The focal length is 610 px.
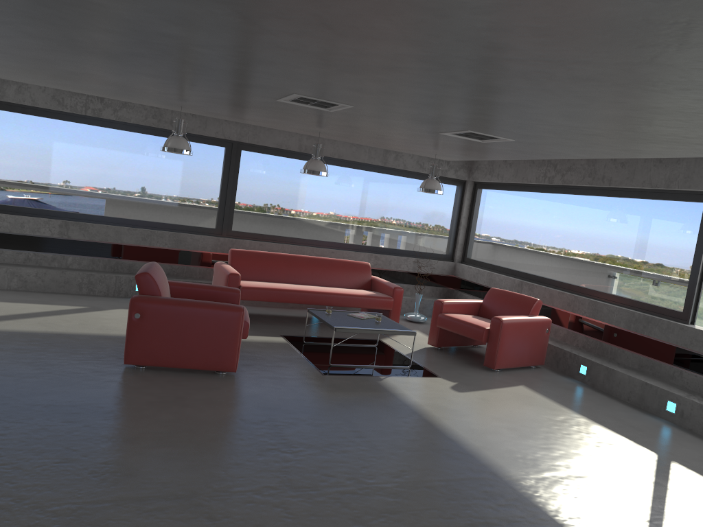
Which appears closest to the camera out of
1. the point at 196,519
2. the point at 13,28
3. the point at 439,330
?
the point at 196,519

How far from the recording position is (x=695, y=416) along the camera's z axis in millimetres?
6107

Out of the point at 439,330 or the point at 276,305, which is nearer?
the point at 439,330

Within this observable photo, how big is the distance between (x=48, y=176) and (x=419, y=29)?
7.24 meters

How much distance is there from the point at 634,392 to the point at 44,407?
590cm

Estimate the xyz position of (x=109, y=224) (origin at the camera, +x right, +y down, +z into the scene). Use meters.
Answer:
(-3.51, -0.56, 8.83)

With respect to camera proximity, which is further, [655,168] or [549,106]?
[655,168]

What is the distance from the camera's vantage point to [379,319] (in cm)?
727

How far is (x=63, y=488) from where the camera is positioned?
11.1 ft

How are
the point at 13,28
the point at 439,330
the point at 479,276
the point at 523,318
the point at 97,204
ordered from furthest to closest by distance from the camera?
the point at 479,276 > the point at 97,204 > the point at 439,330 > the point at 523,318 > the point at 13,28

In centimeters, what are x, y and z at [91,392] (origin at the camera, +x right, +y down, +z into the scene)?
(-208, 103, 487)

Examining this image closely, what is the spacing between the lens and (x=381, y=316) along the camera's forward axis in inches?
287

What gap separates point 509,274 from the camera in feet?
32.2

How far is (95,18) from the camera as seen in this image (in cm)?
355

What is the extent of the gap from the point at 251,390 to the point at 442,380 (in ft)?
7.40

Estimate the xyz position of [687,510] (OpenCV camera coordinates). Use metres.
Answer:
(2.35, 1.72, 4.25)

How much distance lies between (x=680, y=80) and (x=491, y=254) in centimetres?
739

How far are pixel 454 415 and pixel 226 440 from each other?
7.26 ft

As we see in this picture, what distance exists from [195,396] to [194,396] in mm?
18

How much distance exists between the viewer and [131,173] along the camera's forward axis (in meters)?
8.91

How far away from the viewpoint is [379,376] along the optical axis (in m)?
6.50

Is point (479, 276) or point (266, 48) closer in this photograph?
point (266, 48)

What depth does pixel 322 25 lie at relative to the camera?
9.96 ft
